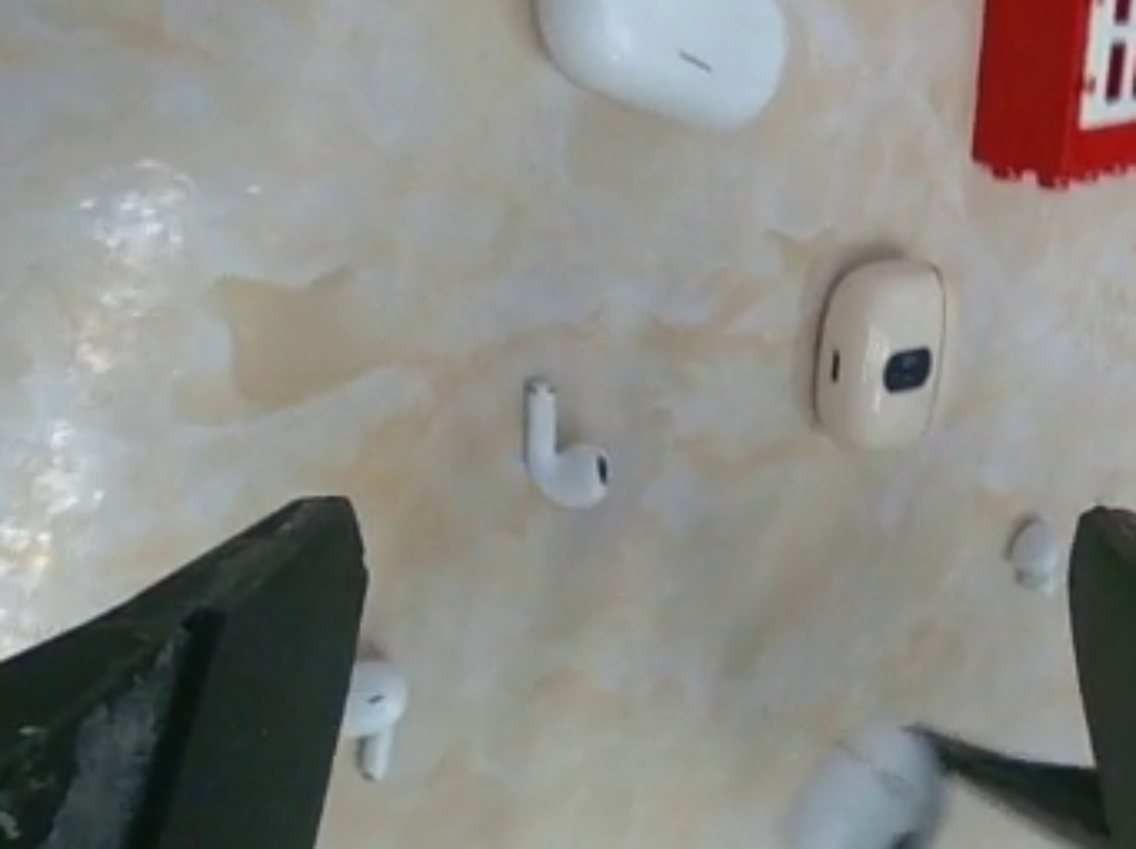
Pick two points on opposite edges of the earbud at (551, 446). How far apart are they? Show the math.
Real size ≈ 2.6 cm
Edge pixels: (527, 413), (595, 503)
Apparent size = √((595 − 527)² + (503 − 413)²) = 113 px
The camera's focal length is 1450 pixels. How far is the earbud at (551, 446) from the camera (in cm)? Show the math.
Distance from the camera = focal length × real size ÷ apparent size = 1450 × 2.6 ÷ 113 = 33.4 cm
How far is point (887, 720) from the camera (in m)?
0.476
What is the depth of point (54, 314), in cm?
25.2
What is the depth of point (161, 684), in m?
0.098
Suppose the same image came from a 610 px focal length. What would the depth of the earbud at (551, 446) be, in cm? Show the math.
Distance from the camera = focal length × real size ÷ apparent size = 610 × 2.6 ÷ 113 = 14.0 cm
